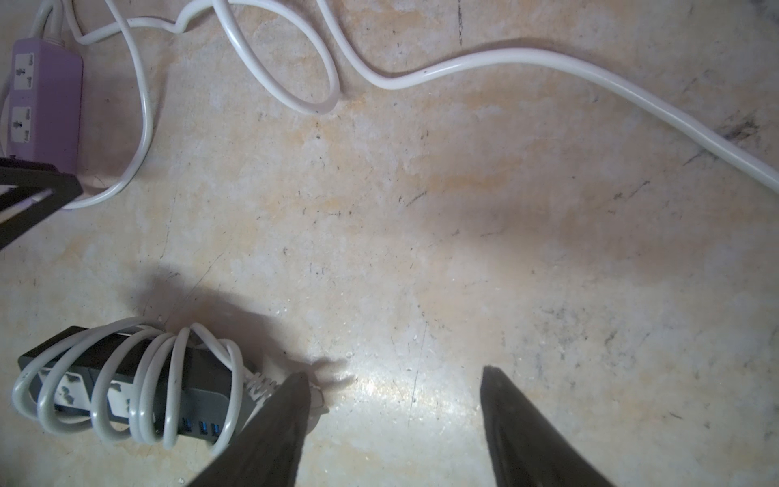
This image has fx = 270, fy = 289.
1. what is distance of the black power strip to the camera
19.9 centimeters
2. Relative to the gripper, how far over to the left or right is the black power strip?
13.7 centimeters left
